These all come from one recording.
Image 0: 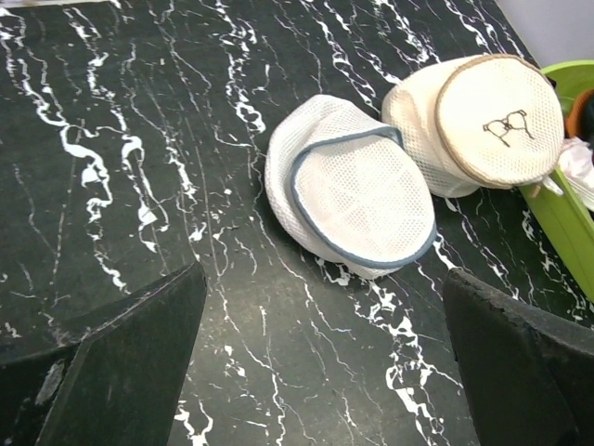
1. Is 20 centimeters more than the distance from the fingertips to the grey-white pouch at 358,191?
No
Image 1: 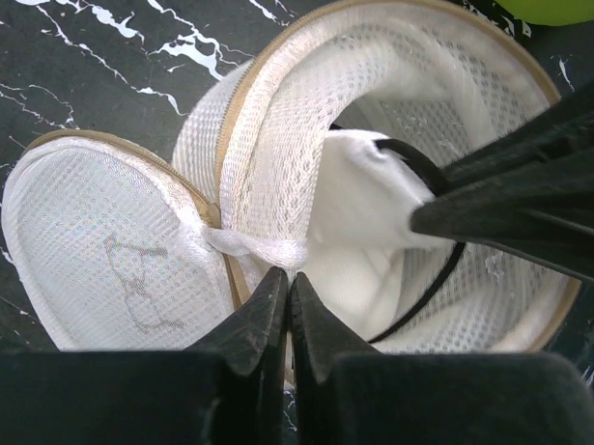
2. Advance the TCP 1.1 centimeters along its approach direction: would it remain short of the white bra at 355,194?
Yes
